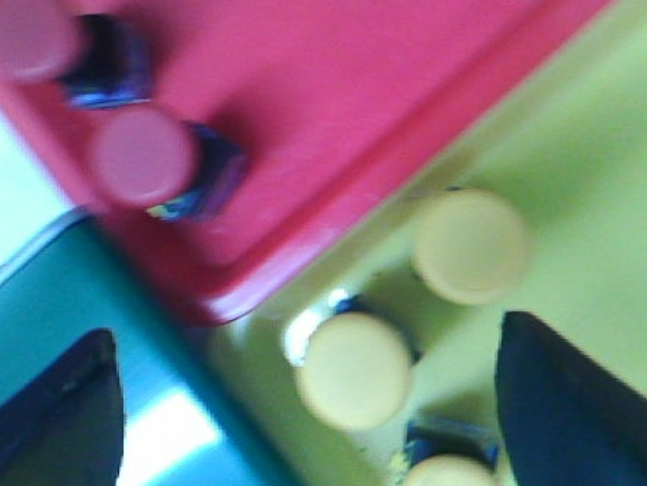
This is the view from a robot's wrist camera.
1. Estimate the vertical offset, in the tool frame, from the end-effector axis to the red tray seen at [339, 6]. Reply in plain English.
For the arm to point straight at the red tray seen at [339, 6], its up/down shift in the gripper frame is 3.3 cm up.
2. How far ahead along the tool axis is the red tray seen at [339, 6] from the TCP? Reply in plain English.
Moving straight along its axis, the tool tip reaches the level of the red tray after 23.0 cm.
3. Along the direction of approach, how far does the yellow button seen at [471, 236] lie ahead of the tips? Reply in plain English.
Counting only the direction the gripper points, the yellow button seen at [471, 236] is ahead of the jaw tips by 11.6 cm.
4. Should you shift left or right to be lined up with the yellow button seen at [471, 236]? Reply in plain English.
To bring the tool in line with the yellow button seen at [471, 236], nudge it right.
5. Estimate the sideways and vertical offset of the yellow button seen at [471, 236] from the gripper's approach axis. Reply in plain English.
Aligning the claw with the yellow button seen at [471, 236] in the gripper's frame takes 5.5 cm to the right and 2.8 cm down.
